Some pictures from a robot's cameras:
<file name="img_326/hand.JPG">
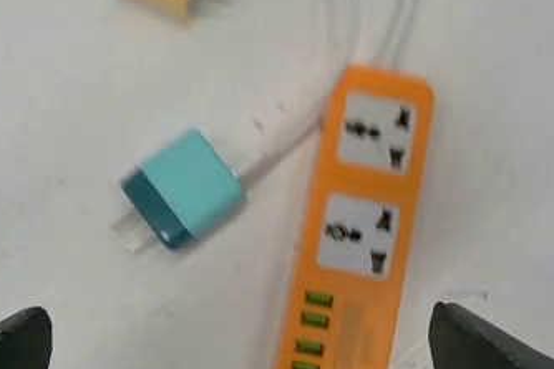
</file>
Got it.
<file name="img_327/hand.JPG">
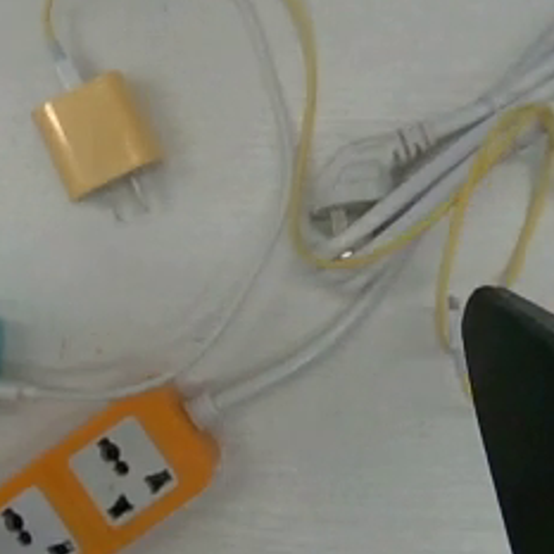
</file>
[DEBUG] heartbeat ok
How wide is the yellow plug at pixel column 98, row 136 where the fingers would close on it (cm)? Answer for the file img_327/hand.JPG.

4.3 cm or so.

